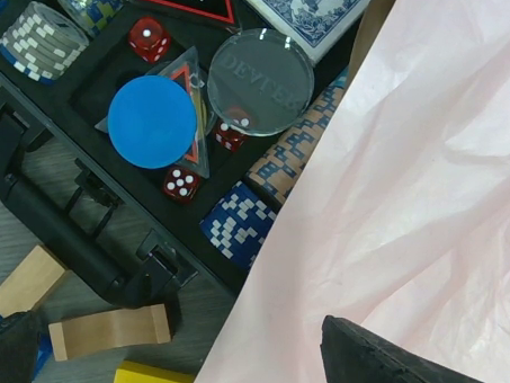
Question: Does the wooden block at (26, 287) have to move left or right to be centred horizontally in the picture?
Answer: Right

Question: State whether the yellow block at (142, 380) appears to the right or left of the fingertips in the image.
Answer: Left

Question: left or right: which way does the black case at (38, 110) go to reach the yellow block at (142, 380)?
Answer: Right

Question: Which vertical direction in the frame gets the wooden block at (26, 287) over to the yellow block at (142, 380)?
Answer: Down

